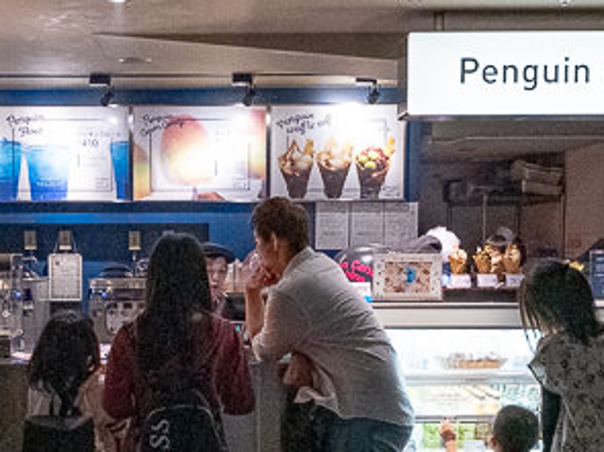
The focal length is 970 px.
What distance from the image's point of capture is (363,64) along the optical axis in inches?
254

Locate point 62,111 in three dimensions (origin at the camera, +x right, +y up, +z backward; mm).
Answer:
(-1804, 856, -7187)

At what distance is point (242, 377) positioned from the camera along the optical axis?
353 cm

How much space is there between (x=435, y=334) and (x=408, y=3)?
175cm

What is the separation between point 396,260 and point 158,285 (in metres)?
1.90

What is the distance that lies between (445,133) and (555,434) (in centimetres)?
326

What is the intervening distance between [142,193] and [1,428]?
3.38m

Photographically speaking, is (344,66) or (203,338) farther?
(344,66)

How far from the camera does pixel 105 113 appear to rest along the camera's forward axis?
7236 mm

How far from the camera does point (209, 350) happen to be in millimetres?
3421

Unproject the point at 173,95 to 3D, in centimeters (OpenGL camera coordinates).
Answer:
(-101, 100, -748)

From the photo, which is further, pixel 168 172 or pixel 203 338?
pixel 168 172

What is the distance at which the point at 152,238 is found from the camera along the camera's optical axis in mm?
7609

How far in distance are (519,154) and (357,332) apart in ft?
23.9

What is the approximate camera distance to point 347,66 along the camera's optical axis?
6.56m

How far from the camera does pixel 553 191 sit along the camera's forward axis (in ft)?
34.5

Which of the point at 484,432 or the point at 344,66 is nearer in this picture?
the point at 484,432

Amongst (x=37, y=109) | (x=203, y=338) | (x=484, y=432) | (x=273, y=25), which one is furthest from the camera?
(x=37, y=109)

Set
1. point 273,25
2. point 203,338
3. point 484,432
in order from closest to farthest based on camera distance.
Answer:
point 203,338
point 484,432
point 273,25

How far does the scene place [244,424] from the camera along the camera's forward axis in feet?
13.5

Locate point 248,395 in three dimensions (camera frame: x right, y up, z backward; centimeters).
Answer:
(-20, -64, -357)

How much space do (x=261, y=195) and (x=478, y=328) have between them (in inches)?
118

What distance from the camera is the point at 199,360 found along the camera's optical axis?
3386 mm
